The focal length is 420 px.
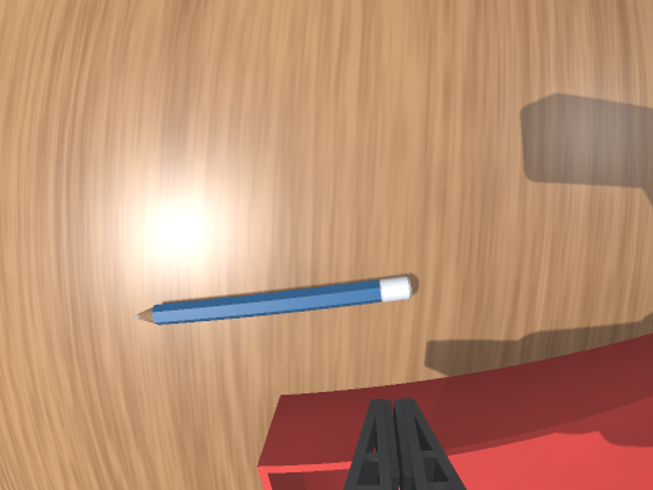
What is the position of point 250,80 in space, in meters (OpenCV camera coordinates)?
(-0.032, -0.067, 0.160)

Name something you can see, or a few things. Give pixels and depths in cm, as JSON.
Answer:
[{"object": "pencil", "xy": [279, 302], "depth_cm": 16.2}]

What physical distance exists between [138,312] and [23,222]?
80mm

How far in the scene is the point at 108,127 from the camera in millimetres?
166

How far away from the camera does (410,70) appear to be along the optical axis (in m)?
0.16

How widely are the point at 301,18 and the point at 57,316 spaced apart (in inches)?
7.09

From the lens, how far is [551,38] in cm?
15.0

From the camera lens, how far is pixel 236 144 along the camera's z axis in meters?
0.16

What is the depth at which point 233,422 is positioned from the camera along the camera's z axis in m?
0.18

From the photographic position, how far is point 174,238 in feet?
0.56

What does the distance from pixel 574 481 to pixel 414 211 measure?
0.566 feet

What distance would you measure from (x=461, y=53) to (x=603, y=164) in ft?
0.26

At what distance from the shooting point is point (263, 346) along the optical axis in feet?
0.57

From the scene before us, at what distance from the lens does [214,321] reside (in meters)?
0.17

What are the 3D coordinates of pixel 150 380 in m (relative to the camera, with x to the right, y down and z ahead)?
(-0.084, 0.063, 0.179)
